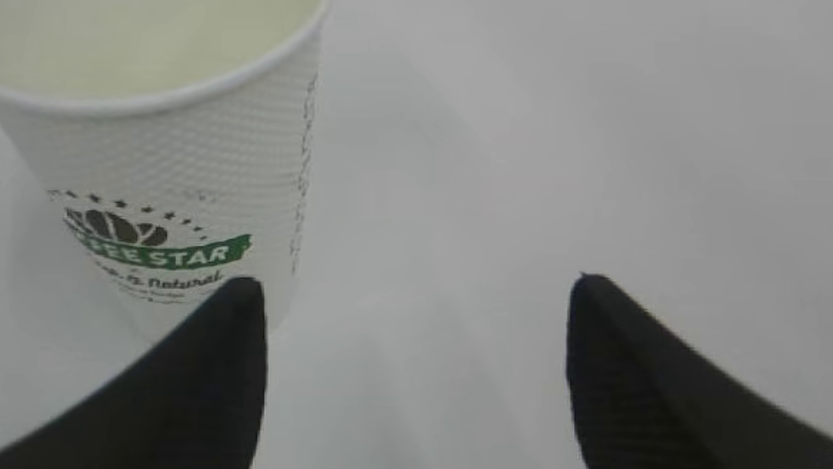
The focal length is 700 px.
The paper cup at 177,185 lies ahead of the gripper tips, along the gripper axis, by 2.2 in.
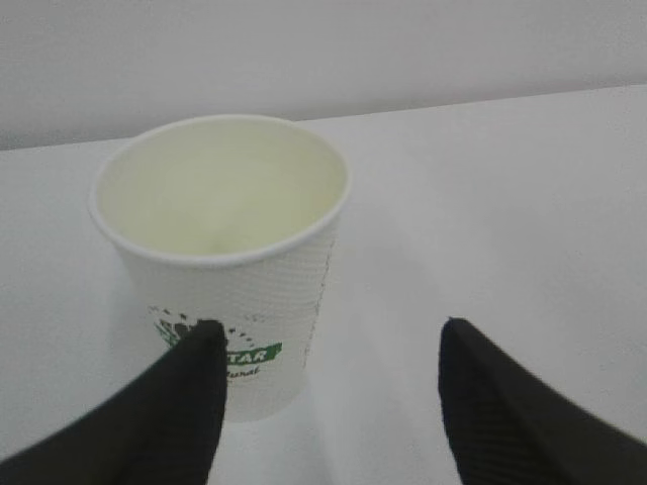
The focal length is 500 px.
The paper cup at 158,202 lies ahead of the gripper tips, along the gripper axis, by 3.8 in.
